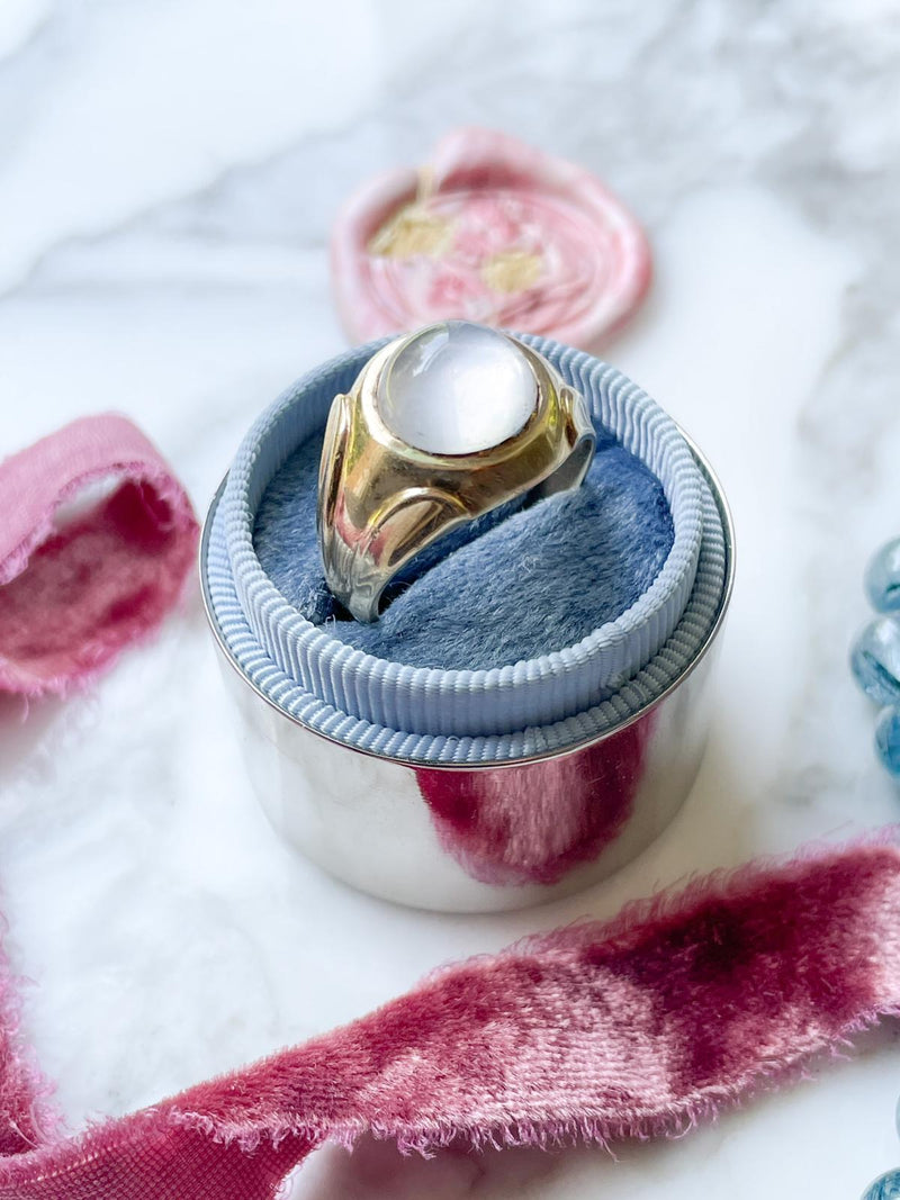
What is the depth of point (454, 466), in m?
0.15
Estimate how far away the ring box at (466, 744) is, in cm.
16.1
